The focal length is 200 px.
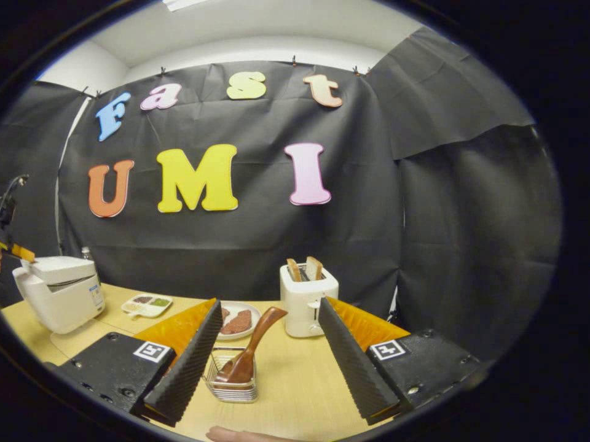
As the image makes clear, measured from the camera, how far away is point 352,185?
2.674 feet

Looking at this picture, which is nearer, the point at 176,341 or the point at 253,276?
the point at 176,341

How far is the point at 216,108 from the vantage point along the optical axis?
69.6 centimetres

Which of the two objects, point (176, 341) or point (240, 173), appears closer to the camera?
point (176, 341)

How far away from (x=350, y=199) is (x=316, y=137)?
33.0 cm

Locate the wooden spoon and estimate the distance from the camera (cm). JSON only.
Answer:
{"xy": [249, 350], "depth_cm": 22.5}

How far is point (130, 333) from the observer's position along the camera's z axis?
0.927 ft

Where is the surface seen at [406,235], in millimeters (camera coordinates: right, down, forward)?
(510, 69, 797)

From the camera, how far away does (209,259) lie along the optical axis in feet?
2.324

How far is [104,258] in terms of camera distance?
1.920 feet

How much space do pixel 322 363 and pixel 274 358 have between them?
3.93 inches

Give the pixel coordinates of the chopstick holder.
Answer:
(232,380)

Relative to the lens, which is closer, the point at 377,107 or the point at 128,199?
the point at 128,199

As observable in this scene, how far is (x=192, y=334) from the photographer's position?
80mm

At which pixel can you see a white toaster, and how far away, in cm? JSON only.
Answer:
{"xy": [306, 298], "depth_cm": 38.4}

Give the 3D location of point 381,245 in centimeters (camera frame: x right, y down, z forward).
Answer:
(39.5, 11.9, 83.0)

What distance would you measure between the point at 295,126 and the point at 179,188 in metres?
0.561

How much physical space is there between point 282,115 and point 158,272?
36.74 inches

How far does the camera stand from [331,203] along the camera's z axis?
0.799 metres

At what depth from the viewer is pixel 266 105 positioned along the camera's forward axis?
0.742 metres
